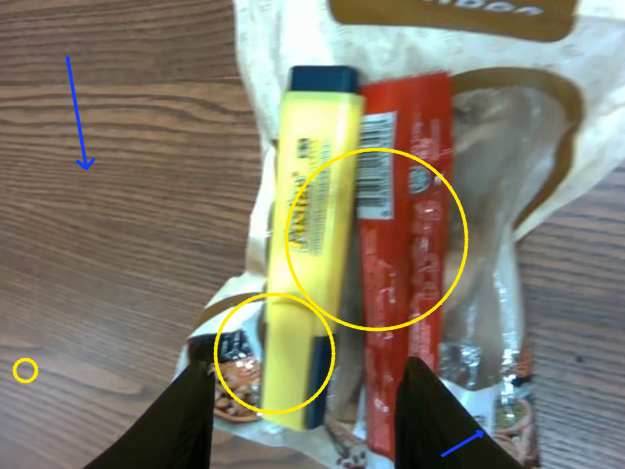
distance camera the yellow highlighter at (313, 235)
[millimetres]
Roughly 134 mm from the viewpoint.

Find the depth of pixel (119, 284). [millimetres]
Looks like 231 mm.

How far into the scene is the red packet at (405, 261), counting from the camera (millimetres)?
The camera is 132 mm from the red packet at (405, 261).

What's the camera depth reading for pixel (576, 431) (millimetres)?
Somewhere near 155 mm.

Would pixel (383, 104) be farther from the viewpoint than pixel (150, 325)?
Nope.

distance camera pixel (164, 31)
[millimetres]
The depth is 199 mm.

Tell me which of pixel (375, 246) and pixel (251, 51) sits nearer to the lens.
Pixel (375, 246).

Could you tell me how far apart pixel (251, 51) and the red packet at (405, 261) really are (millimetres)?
I'd say 97 mm.

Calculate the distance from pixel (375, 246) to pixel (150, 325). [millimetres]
About 148 mm, straight-line.

